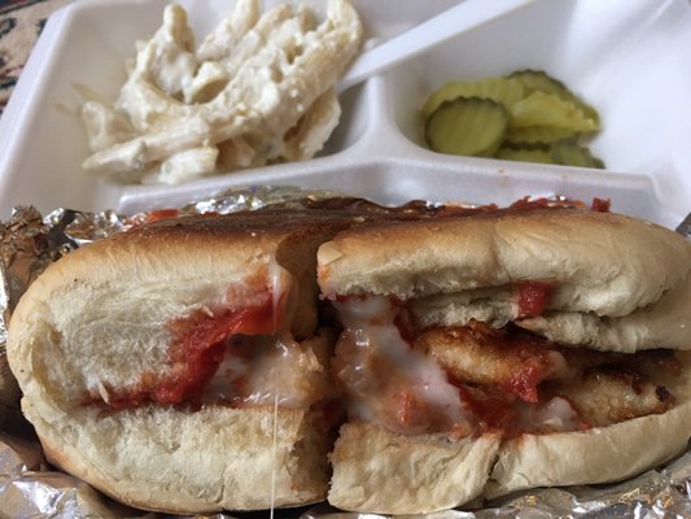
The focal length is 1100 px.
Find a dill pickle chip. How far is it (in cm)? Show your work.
Position in the image: (476, 90)
Edges: (427, 100), (523, 87)
Apparent size = √((523 − 427)² + (100 − 87)²) = 97 px
True size ≈ 3.7 cm
Depth = focal length × true size ÷ apparent size = 1100 × 3.7 ÷ 97 = 42.0 cm
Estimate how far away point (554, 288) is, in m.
0.26
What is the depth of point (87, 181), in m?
0.39
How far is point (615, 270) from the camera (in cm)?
25.3
